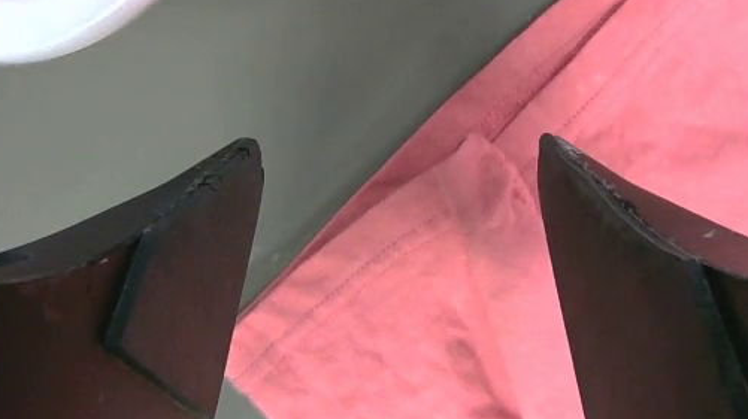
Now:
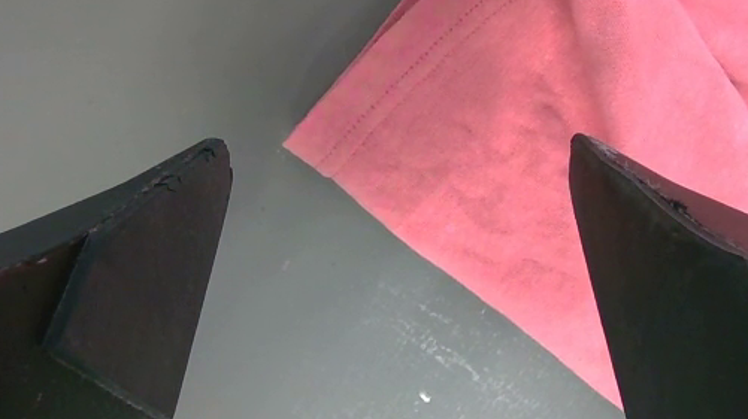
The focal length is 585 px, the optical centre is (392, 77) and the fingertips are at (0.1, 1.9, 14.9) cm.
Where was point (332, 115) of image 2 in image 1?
[246, 339]
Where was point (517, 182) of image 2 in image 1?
[426, 416]
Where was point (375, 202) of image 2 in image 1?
out of view
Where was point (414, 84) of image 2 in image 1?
[329, 312]
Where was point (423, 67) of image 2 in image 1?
[338, 297]
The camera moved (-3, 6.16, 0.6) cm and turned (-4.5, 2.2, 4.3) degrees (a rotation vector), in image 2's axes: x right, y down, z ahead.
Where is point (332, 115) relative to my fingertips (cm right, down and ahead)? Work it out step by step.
In image 1: (246, 339)
Lens distortion: small
With the camera's turn undone = (246, 339) rotated by (4.5, -2.2, -4.3) degrees = (245, 298)
Parallax in y = 298 - 115 = 183 px
Pixels from centre = 298 - 77 = 221 px
Depth = (focal length * move down - pixels from centre * move ahead) / parallax = (585 * 6.16 - 221 * 0.6) / 183 = (3603.6 - 132.6) / 183 = 3471 / 183 = 19.0 cm
Right of the camera = (x - centre x) * depth / focal length = (332 - 392) * 19.0 / 585 = -1.9 cm
Down from the camera = (y - centre y) * depth / focal length = (115 - 77) * 19.0 / 585 = 1.2 cm
Offset = (right, down, depth) - fingertips = (-1.9, 1.2, 19.0) - (0.1, 1.9, 14.9) = (-2.0, -0.7, 4.1) cm
Is that point where the fingertips would close? no
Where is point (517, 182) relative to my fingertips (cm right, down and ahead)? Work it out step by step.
In image 1: (426, 416)
Lens distortion: small
With the camera's turn undone = (426, 416) rotated by (4.5, -2.2, -4.3) degrees = (425, 354)
Parallax in y = 354 - 182 = 172 px
Pixels from centre = 354 - 77 = 277 px
Depth = (focal length * move down - pixels from centre * move ahead) / parallax = (585 * 6.16 - 277 * 0.6) / 172 = (3603.6 - 166.2) / 172 = 3437.4 / 172 = 20.0 cm
Right of the camera = (x - centre x) * depth / focal length = (517 - 392) * 20.0 / 585 = 4.3 cm
Down from the camera = (y - centre y) * depth / focal length = (182 - 77) * 20.0 / 585 = 3.6 cm
Offset = (right, down, depth) - fingertips = (4.3, 3.6, 20.0) - (0.1, 1.9, 14.9) = (4.2, 1.7, 5.1) cm
Is that point where the fingertips would close? no
